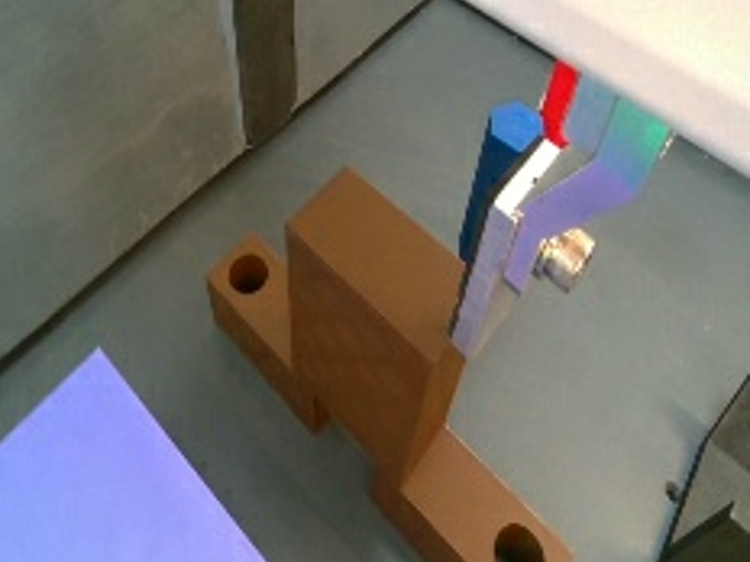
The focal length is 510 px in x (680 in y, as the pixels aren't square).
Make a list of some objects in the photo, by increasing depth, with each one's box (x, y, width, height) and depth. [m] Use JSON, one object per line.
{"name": "red plastic part", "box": [540, 61, 39, 88], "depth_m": 0.224}
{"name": "brown bracket block", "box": [207, 236, 120, 197], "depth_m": 0.264}

